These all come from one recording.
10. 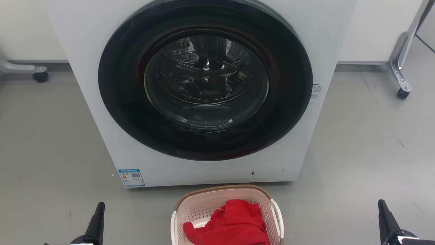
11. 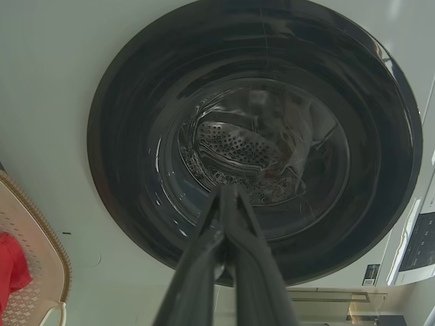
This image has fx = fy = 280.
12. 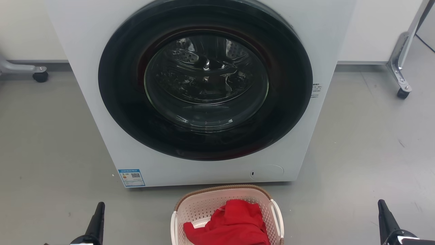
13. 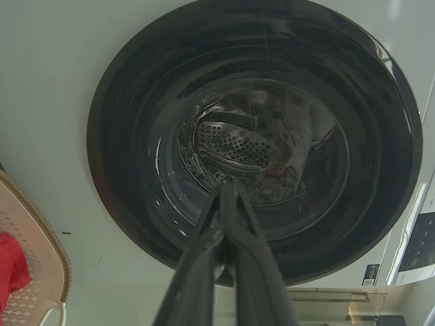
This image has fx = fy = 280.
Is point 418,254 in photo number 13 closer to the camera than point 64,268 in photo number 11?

no

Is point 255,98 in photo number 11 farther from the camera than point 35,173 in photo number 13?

no

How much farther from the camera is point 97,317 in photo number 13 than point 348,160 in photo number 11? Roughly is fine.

40 cm

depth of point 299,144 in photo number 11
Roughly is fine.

43 cm

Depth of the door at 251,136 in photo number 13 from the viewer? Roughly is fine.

46 cm

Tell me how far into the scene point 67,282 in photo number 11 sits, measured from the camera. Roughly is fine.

47 cm

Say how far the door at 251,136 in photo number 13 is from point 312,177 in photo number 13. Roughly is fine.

12 cm

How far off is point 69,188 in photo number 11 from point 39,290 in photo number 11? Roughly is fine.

18 cm

